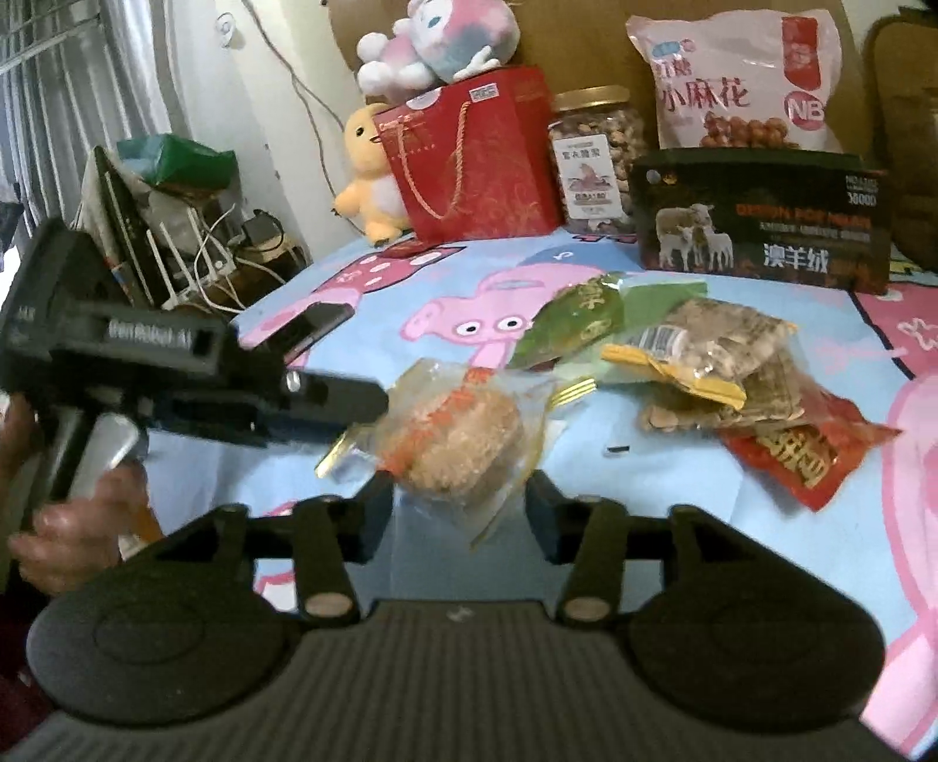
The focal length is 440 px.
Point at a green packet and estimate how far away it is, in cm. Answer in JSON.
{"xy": [571, 327], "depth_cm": 22.6}
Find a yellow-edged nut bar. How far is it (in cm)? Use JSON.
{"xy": [703, 357], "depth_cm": 14.3}
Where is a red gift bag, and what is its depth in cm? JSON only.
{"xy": [475, 153], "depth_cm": 43.8}
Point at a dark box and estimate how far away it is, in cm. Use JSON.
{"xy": [762, 234], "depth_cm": 22.6}
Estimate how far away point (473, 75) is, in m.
0.382
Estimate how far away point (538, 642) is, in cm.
4.9
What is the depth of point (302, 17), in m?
0.591
